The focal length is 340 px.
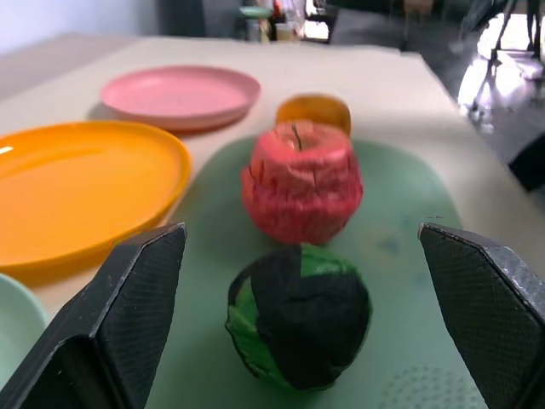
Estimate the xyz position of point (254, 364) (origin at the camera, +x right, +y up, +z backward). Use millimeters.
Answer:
(-7, -60, -127)

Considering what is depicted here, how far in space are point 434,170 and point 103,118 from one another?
0.361 metres

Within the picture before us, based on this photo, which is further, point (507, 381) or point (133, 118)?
point (133, 118)

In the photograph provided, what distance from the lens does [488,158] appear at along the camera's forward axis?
0.329 metres

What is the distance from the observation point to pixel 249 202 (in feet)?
0.652

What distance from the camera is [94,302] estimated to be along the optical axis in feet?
0.198

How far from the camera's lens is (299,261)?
13.5cm

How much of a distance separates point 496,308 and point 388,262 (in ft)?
0.478

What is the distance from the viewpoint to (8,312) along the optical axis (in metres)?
0.163

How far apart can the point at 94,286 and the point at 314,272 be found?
84 mm

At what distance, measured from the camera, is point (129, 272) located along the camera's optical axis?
0.217 ft

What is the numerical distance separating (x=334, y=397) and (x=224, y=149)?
24.1 cm

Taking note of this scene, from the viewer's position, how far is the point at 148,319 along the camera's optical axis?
2.85 inches

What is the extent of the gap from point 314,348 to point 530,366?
0.070 meters

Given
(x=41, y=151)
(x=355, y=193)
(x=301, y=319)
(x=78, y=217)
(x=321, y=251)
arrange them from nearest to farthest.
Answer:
1. (x=301, y=319)
2. (x=321, y=251)
3. (x=355, y=193)
4. (x=78, y=217)
5. (x=41, y=151)

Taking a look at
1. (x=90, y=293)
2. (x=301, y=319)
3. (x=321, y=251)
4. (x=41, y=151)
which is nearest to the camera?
(x=90, y=293)

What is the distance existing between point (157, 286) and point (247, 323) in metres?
0.056

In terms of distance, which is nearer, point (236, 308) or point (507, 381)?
point (507, 381)

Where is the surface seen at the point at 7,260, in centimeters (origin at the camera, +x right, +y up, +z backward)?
(-16.2, -3.3, -20.2)

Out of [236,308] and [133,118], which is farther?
[133,118]

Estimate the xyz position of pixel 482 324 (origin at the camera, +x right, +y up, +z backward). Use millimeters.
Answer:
(45, -26, -72)

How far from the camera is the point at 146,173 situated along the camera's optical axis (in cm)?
28.5

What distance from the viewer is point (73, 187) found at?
0.886ft
